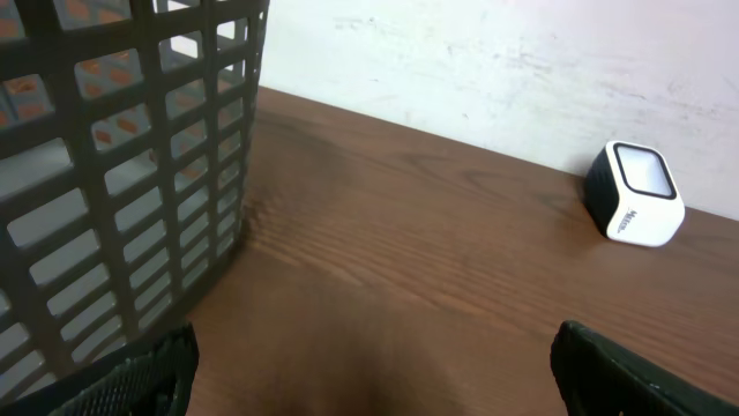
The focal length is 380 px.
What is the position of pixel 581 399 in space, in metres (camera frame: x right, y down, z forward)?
(0.046, 0.042, 0.082)

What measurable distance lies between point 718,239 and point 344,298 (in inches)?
22.85

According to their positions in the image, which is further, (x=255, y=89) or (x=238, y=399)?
(x=238, y=399)

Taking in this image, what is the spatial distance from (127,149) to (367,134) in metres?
0.45

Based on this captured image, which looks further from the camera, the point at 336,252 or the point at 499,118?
the point at 499,118

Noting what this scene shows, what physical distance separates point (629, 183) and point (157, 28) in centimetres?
52.5

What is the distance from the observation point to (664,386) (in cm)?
6.1

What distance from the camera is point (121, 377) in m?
0.07

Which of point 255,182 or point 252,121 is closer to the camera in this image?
point 252,121

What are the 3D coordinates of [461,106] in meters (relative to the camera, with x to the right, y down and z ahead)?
(0.142, -0.163, 0.599)

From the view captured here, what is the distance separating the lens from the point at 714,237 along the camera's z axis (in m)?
0.56

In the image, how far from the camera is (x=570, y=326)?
0.09 meters

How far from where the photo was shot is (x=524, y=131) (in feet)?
1.96

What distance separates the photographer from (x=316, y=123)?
1.924 feet

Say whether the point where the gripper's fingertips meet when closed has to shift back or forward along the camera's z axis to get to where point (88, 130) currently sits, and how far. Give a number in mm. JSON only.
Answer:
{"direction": "forward", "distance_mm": 40}

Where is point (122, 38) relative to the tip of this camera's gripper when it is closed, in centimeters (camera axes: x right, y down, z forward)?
(-8.7, -9.4, 3.6)

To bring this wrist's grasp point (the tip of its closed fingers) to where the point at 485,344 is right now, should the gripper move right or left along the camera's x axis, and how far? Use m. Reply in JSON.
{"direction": "right", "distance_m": 0.101}

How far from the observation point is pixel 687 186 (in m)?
0.59

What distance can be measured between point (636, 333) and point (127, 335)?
44.4 cm

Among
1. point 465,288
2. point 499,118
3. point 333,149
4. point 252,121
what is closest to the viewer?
point 252,121

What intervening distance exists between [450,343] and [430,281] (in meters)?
0.07

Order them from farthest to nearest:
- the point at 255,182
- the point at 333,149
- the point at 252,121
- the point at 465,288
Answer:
the point at 333,149
the point at 255,182
the point at 465,288
the point at 252,121

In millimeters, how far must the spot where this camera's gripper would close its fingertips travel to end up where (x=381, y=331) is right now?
237

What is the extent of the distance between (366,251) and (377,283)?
0.140 ft

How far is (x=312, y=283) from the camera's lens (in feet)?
1.14

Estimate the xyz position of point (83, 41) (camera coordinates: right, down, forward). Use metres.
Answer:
(-0.092, -0.053, 0.118)

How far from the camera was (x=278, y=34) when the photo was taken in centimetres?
59.6
